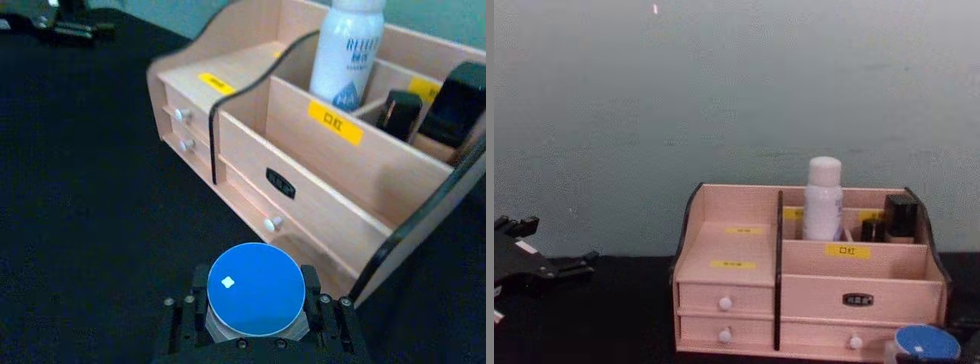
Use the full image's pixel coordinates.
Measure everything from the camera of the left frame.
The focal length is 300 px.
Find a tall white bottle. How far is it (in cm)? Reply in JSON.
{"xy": [348, 53], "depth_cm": 21.0}
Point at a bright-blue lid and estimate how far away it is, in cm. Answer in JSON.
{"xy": [256, 287], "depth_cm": 14.3}
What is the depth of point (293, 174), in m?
0.20
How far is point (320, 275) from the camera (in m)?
0.24
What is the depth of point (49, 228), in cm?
27.1
